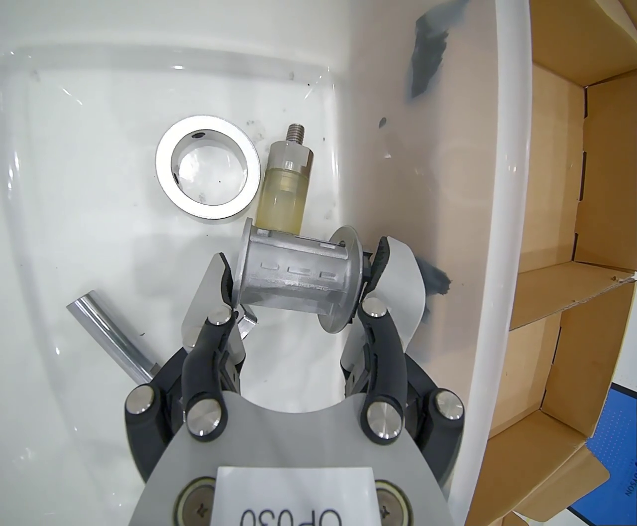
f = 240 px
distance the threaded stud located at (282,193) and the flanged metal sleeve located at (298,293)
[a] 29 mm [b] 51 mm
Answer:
[b]
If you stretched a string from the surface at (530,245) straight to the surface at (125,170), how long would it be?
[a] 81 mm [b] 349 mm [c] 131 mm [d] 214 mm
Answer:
[b]
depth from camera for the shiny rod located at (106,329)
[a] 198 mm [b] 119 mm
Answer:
[b]
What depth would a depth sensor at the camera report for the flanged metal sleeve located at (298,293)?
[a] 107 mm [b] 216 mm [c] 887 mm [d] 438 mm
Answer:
[a]
